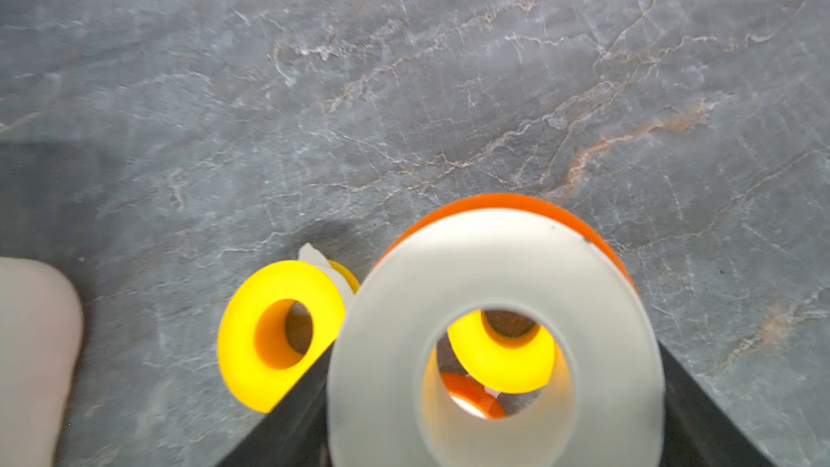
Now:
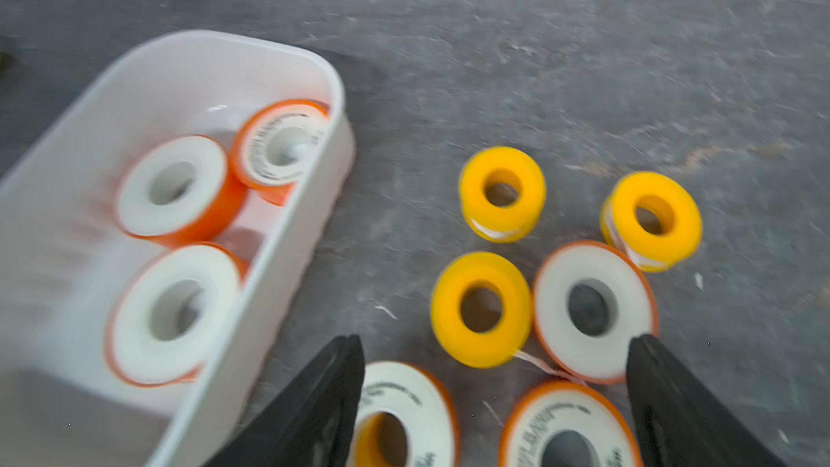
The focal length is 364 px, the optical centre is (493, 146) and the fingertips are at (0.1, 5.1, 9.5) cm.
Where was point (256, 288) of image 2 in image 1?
out of view
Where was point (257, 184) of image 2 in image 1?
out of view
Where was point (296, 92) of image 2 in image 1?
out of view
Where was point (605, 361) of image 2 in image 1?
out of view
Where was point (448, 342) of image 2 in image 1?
out of view
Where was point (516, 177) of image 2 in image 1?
[305, 306]
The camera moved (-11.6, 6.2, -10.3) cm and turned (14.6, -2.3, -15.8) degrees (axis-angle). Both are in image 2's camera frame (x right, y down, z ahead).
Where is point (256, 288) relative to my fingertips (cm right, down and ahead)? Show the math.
In image 1: out of view, so can't triangulate
Estimated depth: about 17.9 cm
Right of the camera: about -11.7 cm
Down from the camera: about 6.5 cm
From the fingertips = (right, down, depth) - fingertips = (-11.7, 6.5, 17.9) - (0.1, 5.1, 9.5) = (-11.8, 1.4, 8.4) cm
If I closed now, would that point be between the fingertips? no
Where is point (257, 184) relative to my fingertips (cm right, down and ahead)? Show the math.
In image 1: out of view, so can't triangulate
Estimated depth: about 24.2 cm
Right of the camera = (x - centre x) * depth / focal length = (257 - 493) * 24.2 / 364 = -15.7 cm
Down from the camera = (y - centre y) * depth / focal length = (184 - 146) * 24.2 / 364 = 2.5 cm
From the fingertips = (right, down, depth) - fingertips = (-15.7, 2.5, 24.2) - (0.1, 5.1, 9.5) = (-15.8, -2.6, 14.7) cm
If I closed now, would that point be between the fingertips? no
